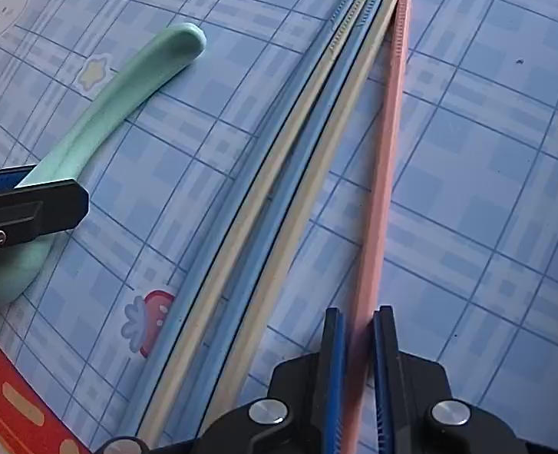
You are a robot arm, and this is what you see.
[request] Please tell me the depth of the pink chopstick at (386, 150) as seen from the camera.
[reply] 14 cm
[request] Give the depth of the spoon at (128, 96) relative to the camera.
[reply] 17 cm
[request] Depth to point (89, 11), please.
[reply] 21 cm
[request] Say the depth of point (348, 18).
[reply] 16 cm
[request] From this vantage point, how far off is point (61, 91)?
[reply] 20 cm
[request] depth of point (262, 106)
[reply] 16 cm
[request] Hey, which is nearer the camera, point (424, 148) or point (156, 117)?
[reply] Point (424, 148)
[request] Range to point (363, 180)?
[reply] 14 cm
